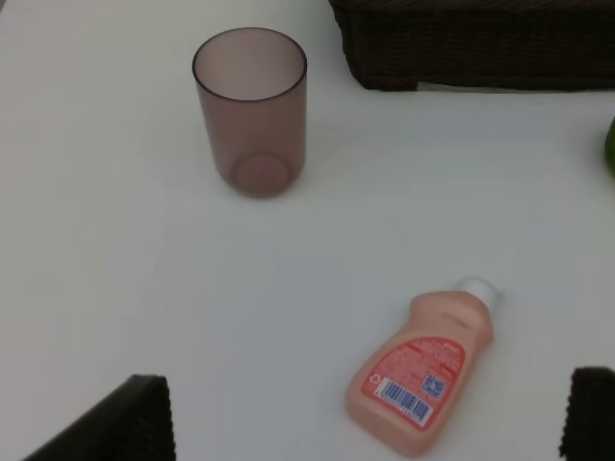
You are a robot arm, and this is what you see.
Ignoring sideways offset, the pink bottle seen at (403, 395) is ahead of the fingertips along the approach axis by 7.4 inches.
For the fingers to point right at the dark brown basket seen at (563, 30), the wrist-cam view says move up.
You point straight at the translucent mauve cup seen at (250, 70) after moving 2.7 inches to the left and 0.2 inches up.
In the pointing direction, the distance still to close between the jaws and the translucent mauve cup seen at (250, 70) is 13.5 inches.
